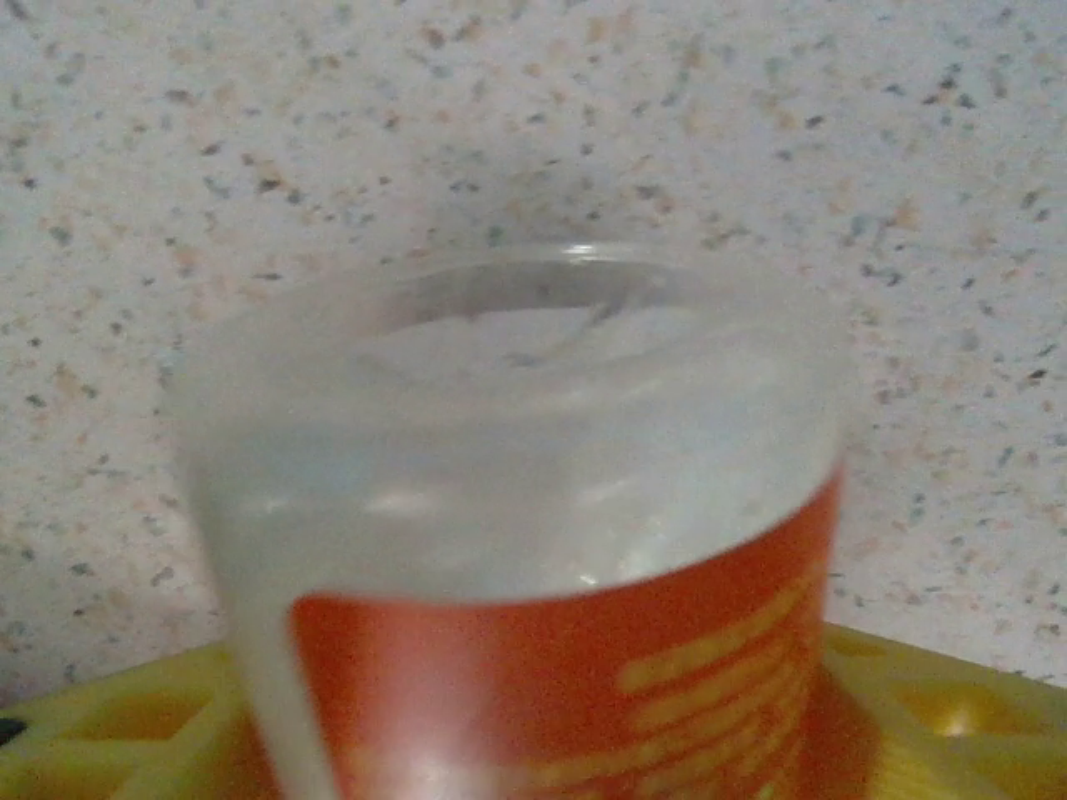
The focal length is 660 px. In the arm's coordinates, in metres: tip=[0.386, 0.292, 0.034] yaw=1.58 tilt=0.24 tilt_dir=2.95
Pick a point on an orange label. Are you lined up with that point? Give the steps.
Orange label: at (534, 675)
Spot straight below the gripper: (538, 579)
Gap right in the picture ≈ -0.003 m
Gap up in the picture ≈ 0.022 m (measured parallel to the ground, though from here the point appears below the landing spot)
Picture right, in the arm's axes = (cos(yaw), sin(yaw)) = (cos(1.58), sin(1.58)) = (-0.009, 1.000)
Picture up, in the arm's axes = (-sin(yaw), cos(yaw)) = (-1.000, -0.009)
Move = gap right * picture right + gap up * picture up = -0.003 * (-0.009, 1.000) + 0.022 * (-1.000, -0.009) = (-0.022, -0.003) m
New position = tip + move = (0.386, 0.292) + (-0.022, -0.003) = (0.364, 0.289) m
Length of the move = sqrt((-0.022)^2 + (-0.003)^2) = 0.022 m
Lined up (within 0.02 m)? 0.022 >= 0.02, so no
